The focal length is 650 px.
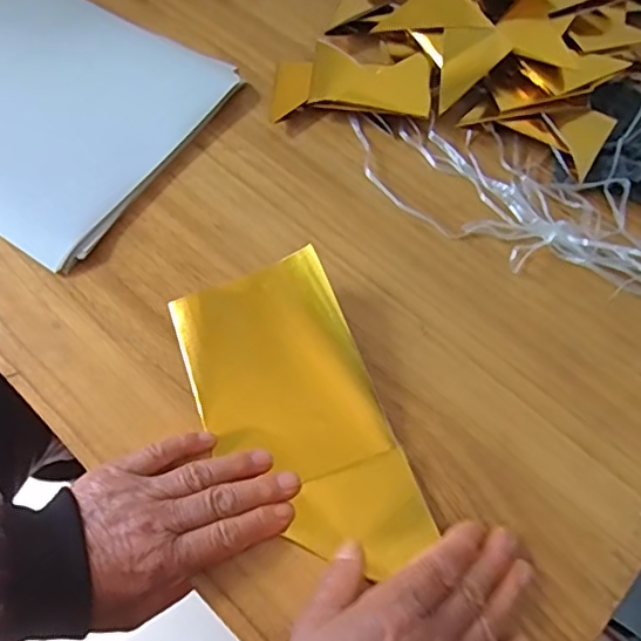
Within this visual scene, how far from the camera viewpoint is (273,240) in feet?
1.518

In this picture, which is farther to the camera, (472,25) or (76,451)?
(472,25)

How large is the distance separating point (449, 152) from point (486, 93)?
0.246 feet

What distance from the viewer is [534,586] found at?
0.381 m

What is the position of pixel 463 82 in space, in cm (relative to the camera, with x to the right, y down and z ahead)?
(11.3, -18.8, 51.2)

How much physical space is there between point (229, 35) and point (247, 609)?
1.457 feet

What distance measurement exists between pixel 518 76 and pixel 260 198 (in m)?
0.234

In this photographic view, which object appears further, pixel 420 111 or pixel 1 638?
pixel 420 111

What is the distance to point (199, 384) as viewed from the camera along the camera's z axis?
411 millimetres

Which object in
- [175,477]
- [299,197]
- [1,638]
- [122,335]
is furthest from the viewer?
[299,197]

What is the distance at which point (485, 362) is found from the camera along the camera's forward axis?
0.438 m

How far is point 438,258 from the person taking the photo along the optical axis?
46.8cm

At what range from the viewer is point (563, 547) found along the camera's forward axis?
39.0 cm

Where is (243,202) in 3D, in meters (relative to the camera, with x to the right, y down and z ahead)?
(-0.057, -0.088, 0.476)

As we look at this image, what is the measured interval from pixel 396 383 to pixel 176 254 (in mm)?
176

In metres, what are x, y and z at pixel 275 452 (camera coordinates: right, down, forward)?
(-0.027, 0.081, 0.403)

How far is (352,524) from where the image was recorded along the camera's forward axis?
392 millimetres

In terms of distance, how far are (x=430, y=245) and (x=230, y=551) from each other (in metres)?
0.247

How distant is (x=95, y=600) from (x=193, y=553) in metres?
0.054

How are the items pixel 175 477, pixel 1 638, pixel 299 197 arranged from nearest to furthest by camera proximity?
1. pixel 1 638
2. pixel 175 477
3. pixel 299 197

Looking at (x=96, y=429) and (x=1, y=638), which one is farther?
(x=96, y=429)

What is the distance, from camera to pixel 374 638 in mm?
320

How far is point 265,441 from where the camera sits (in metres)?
0.404
